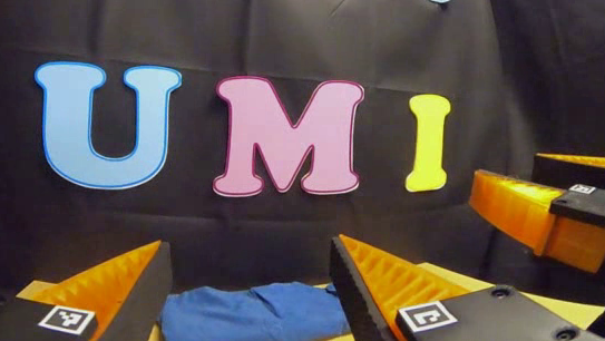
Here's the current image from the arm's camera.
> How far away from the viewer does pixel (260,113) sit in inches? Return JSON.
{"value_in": 29.5}
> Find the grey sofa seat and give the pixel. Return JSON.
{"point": null}
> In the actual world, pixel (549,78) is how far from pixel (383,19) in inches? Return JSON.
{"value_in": 23.1}
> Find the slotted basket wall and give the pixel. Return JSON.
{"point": null}
